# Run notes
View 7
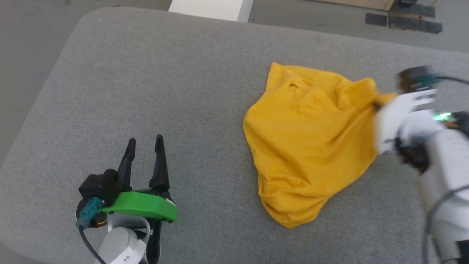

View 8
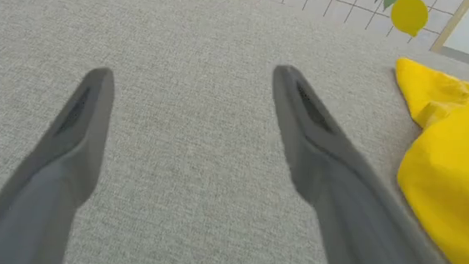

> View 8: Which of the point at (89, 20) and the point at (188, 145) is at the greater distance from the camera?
point at (89, 20)
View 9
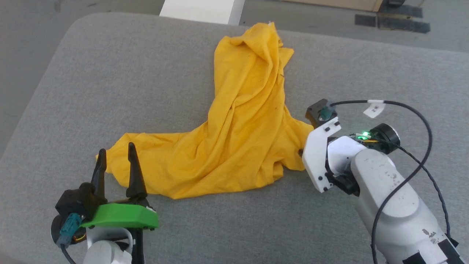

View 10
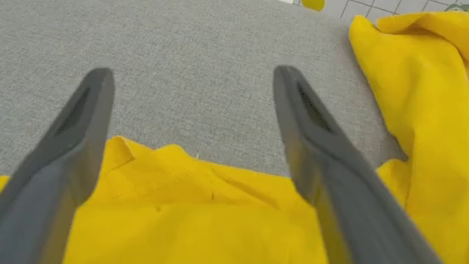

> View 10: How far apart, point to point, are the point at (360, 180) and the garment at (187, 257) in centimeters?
10.7
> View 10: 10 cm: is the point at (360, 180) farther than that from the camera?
no
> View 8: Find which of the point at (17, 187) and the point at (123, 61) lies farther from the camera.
point at (123, 61)
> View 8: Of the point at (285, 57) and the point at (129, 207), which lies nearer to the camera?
point at (129, 207)
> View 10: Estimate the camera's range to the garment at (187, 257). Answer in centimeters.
16.9
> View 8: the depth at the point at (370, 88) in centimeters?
32.4
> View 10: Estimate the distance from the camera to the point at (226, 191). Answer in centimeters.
21.7
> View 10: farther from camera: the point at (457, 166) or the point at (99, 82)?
point at (457, 166)
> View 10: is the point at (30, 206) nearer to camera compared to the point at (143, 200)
yes
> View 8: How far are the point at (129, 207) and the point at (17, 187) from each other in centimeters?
12.8
